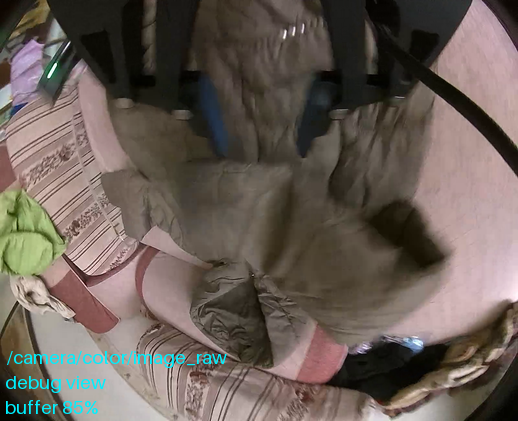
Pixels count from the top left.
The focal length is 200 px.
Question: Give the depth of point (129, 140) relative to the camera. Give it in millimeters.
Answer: Approximately 322 millimeters

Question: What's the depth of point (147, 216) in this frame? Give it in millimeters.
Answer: Approximately 431 millimeters

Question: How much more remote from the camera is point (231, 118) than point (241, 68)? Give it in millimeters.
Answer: Approximately 47 millimeters

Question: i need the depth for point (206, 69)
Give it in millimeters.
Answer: Approximately 190 millimeters

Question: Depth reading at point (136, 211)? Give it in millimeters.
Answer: Approximately 407 millimeters

